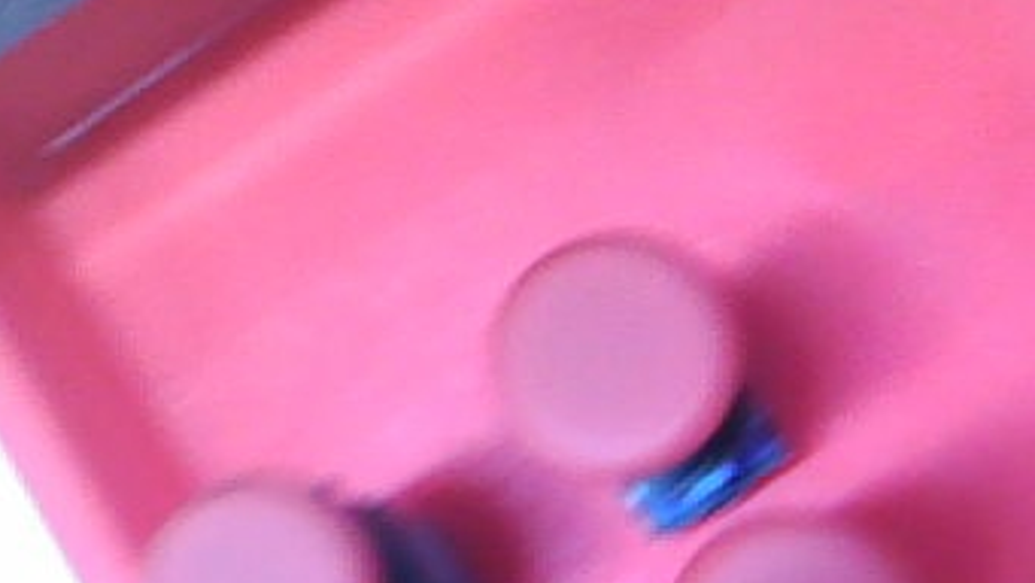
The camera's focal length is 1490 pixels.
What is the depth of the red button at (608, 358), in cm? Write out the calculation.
Physical span ≈ 3.6 cm
Edges: (499, 358), (739, 358)
Span in the image = 739 - 499 = 240 px
Distance = focal length * physical span / span in the image = 1490 * 3.6 / 240 = 22.4 cm
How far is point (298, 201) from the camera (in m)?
0.315
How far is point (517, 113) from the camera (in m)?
0.308
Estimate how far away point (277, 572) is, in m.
0.226
